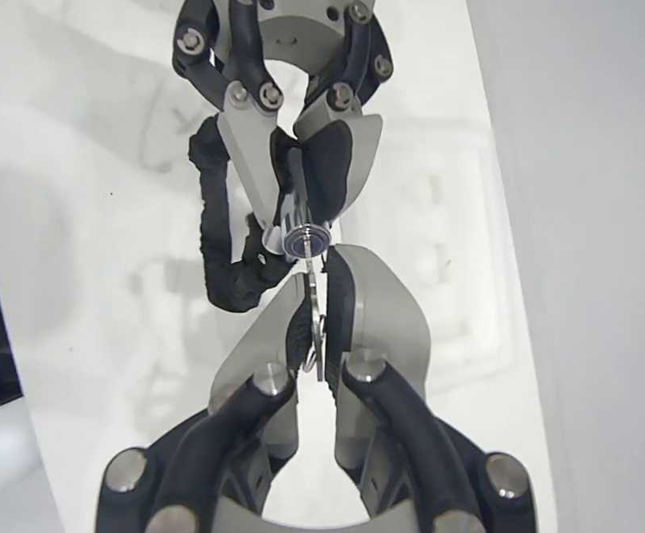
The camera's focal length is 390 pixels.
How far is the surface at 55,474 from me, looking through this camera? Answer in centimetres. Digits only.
36.1

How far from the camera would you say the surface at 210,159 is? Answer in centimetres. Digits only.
18.3

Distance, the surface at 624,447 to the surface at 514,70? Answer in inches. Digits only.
59.3

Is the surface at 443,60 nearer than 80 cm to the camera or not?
yes

